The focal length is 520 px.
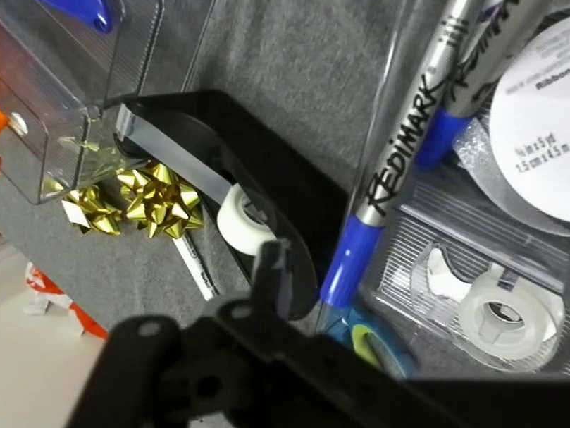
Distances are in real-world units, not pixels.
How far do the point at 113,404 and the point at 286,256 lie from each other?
0.07 m

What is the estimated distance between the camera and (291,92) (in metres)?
0.32

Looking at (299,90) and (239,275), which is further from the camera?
(239,275)

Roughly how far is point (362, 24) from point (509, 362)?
0.649 feet

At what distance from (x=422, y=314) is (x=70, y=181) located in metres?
0.26

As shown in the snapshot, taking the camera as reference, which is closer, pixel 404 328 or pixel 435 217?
pixel 435 217

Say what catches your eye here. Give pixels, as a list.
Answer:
- clear tray (399, 264)

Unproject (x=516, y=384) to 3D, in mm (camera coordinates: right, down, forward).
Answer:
(43, 32, 92)

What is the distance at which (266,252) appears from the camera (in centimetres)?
14.7

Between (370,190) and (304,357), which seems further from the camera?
(370,190)

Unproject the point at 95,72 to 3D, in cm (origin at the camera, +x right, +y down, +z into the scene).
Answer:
(-11.9, -9.0, 33.8)

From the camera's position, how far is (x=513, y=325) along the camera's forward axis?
10.42 inches

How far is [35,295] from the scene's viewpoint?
2.32m

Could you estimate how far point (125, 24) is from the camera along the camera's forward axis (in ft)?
1.05

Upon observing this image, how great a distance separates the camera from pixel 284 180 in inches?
12.06

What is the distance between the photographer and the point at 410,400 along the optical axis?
3.10 inches

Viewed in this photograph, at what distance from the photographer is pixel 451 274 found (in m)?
0.28

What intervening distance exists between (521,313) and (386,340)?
0.326ft
